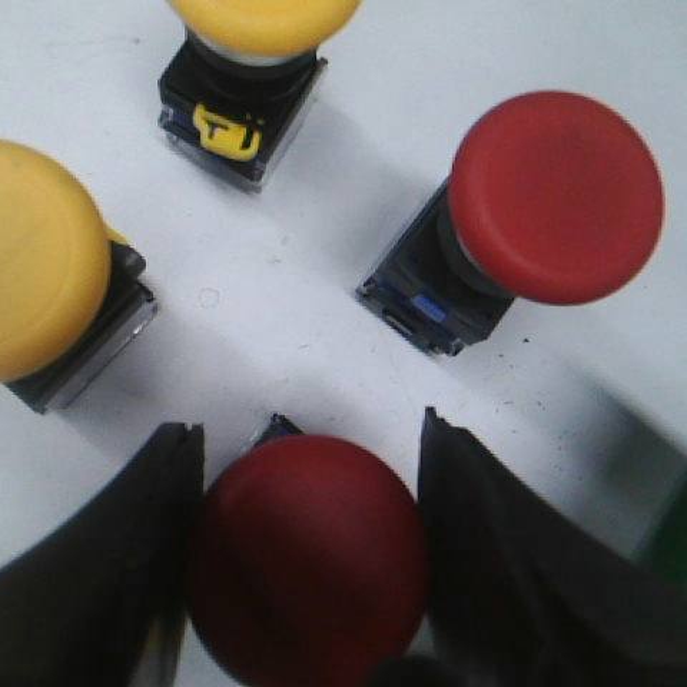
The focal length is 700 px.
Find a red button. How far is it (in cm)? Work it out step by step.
Position in the image: (556, 185)
Edges: (480, 121), (633, 275)
Size in the image = sqrt((633 - 480)^2 + (275 - 121)^2) = 217 px
True size ≈ 3.7 cm
Depth = focal length * true size / size in the image = 700 * 3.7 / 217 = 11.9 cm
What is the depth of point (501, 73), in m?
0.21
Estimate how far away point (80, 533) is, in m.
0.08
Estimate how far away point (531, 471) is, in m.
0.19
